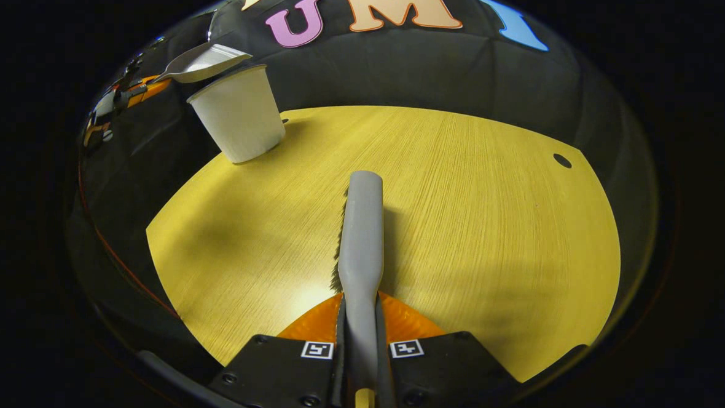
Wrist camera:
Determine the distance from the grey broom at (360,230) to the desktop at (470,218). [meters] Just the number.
0.124
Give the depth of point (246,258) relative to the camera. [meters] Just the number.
0.180
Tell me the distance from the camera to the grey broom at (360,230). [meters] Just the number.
0.127
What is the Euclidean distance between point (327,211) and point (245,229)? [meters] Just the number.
0.107
